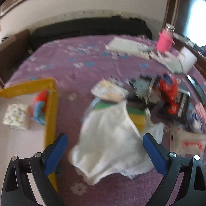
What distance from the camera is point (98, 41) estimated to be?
0.420 meters

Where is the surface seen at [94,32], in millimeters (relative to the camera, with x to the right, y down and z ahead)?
(-120, -954, 1055)

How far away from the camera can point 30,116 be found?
153 millimetres

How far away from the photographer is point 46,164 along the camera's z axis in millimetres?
57

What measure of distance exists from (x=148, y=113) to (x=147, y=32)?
153.7 centimetres

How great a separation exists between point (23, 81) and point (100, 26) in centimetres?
126.3

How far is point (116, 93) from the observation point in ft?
0.628

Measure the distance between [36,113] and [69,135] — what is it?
7.1cm

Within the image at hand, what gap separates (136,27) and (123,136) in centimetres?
152.5

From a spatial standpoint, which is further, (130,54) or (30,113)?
(130,54)

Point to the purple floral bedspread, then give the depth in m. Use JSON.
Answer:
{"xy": [77, 66], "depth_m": 0.266}

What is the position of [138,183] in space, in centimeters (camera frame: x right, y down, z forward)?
(5.4, 12.4, 10.5)

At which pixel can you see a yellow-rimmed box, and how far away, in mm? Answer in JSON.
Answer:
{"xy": [52, 111], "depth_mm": 150}

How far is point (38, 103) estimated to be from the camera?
0.143 m

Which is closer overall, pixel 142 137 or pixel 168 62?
pixel 142 137

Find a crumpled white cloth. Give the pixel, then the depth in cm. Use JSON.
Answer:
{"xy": [109, 142], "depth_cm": 10.5}

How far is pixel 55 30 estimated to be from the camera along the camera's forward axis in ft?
3.124

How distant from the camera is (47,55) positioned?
0.339 meters

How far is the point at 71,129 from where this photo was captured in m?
0.160

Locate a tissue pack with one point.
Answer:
(16, 116)

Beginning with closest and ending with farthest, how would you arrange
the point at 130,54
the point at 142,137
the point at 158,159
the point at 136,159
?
the point at 158,159
the point at 136,159
the point at 142,137
the point at 130,54
